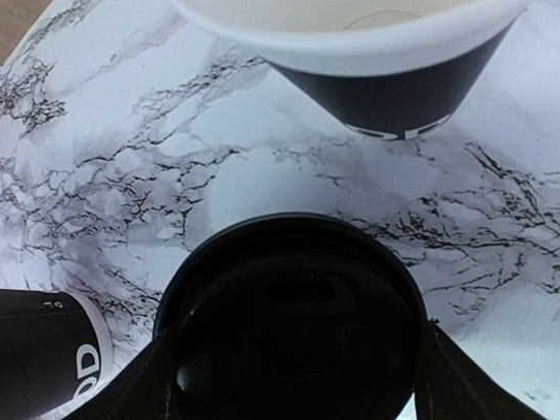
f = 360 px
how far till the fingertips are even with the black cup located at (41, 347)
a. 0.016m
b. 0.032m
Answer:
a.
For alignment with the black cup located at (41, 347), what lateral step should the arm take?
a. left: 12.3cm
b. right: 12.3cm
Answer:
a.
